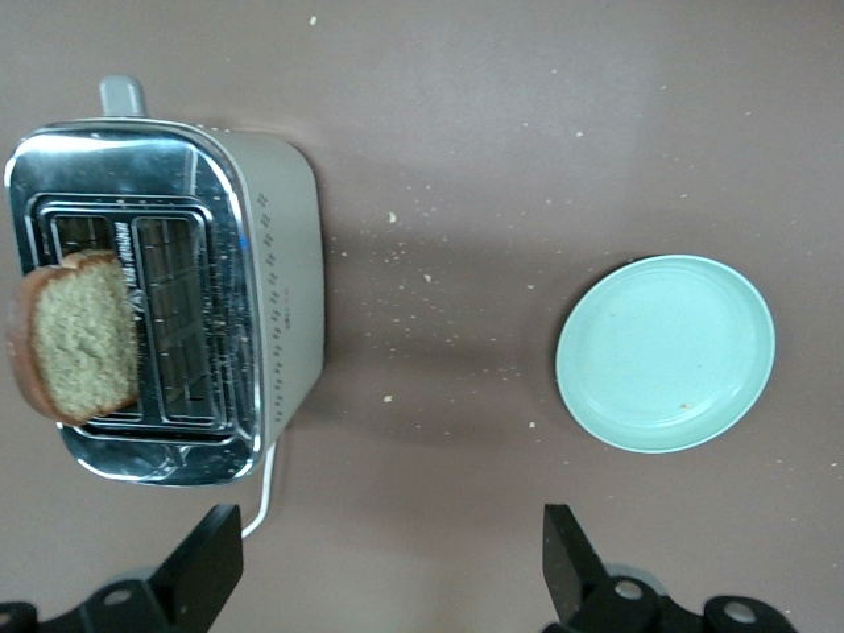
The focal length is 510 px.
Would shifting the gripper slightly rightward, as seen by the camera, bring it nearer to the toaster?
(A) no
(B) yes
(A)
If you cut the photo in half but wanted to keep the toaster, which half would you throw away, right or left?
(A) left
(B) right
(B)
